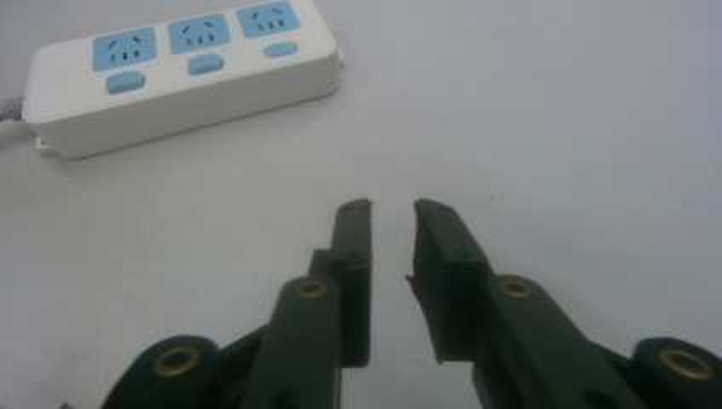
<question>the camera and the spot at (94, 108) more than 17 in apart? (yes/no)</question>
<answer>no</answer>
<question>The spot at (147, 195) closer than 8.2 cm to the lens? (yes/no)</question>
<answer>no</answer>
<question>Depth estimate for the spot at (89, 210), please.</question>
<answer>That's 18.6 cm.</answer>
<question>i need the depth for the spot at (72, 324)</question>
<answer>Estimated at 15.5 cm.</answer>
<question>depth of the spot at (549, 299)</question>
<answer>Somewhere near 6.9 cm.</answer>
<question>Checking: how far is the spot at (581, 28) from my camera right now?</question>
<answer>It's about 26.9 cm away.</answer>
